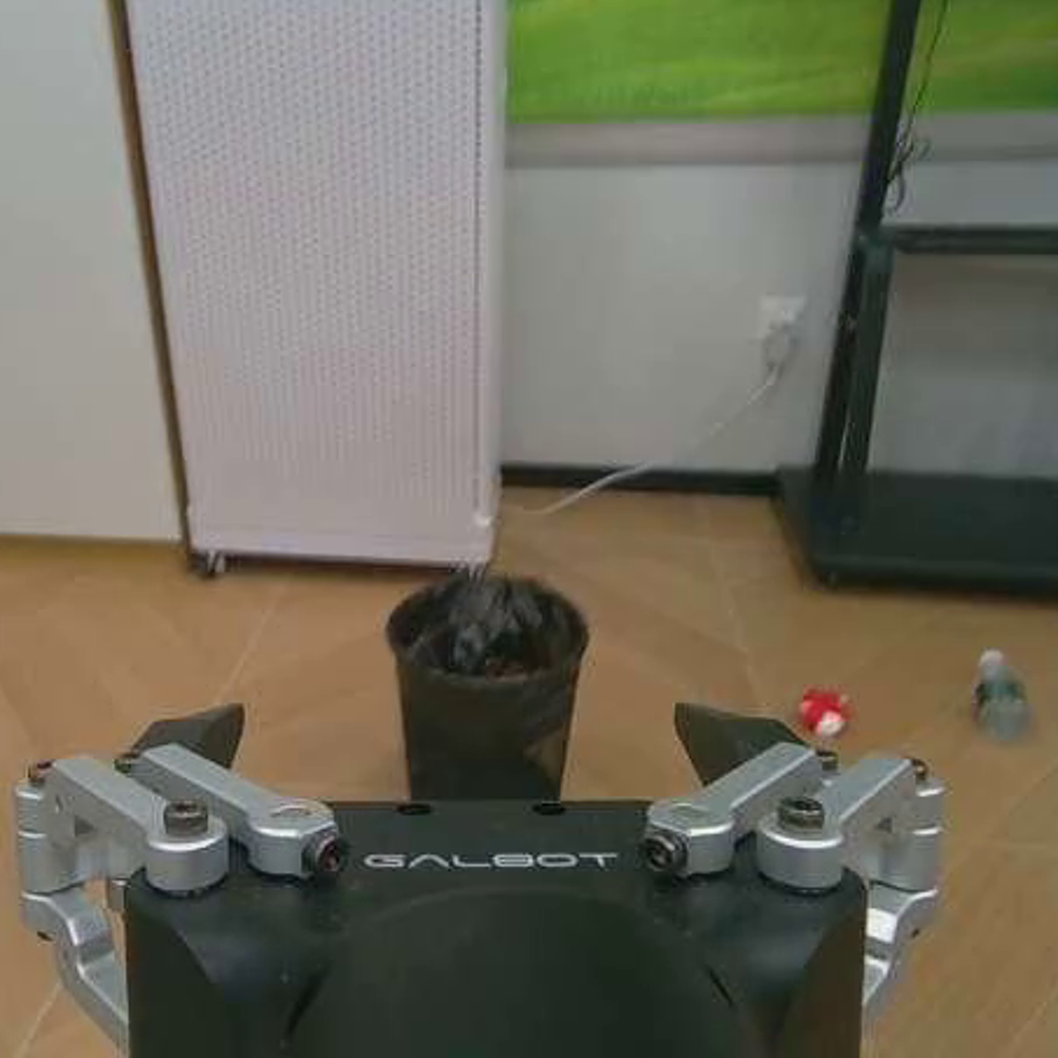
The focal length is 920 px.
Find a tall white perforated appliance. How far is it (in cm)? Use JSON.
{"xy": [321, 75], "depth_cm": 136.7}
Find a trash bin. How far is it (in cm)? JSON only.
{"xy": [486, 648], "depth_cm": 112.9}
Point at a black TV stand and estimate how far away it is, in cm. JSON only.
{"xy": [869, 526], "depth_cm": 171.7}
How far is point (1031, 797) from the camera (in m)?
1.187
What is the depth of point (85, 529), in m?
1.759
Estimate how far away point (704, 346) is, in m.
1.936
